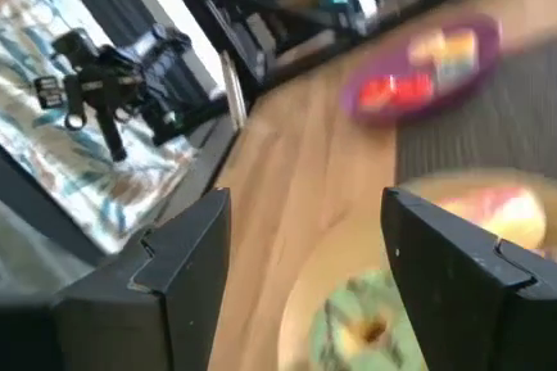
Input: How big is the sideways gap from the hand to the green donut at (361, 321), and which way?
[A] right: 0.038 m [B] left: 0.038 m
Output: A
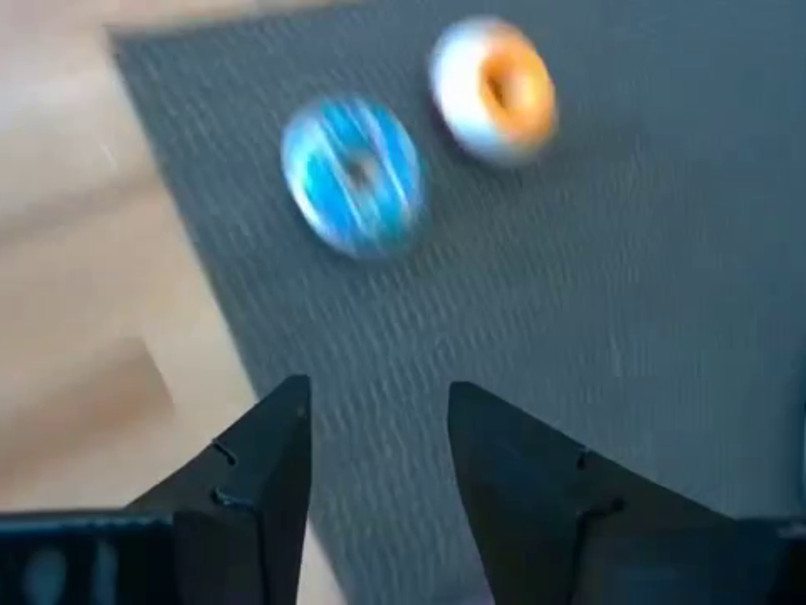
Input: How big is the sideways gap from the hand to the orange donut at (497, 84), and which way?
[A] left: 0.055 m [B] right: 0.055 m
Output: B
